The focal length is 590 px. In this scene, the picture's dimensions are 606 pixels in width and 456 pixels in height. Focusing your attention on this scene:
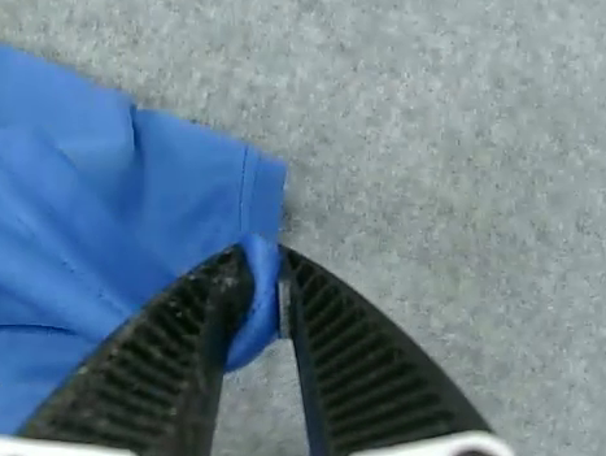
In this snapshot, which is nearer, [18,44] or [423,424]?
[423,424]

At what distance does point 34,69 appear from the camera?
0.911ft

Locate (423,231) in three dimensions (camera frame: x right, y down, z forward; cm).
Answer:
(7.3, 0.2, 36.2)

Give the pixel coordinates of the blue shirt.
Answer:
[26,211]

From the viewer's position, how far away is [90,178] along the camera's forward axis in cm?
27.5

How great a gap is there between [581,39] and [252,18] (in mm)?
230

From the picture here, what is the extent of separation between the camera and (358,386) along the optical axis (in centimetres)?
9.5

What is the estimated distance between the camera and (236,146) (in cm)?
30.0

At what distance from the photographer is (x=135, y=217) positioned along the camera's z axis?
28.7 centimetres

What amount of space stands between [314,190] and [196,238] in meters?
0.08

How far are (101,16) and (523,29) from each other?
0.27 meters

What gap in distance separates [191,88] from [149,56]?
0.03 metres

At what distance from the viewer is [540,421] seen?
1.269ft

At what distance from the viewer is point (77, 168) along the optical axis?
272 mm

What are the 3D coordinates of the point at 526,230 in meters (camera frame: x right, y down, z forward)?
(0.143, 0.001, 0.386)

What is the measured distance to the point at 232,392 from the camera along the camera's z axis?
324mm

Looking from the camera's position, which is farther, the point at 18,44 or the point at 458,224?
the point at 458,224

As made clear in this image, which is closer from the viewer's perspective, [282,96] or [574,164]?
[282,96]
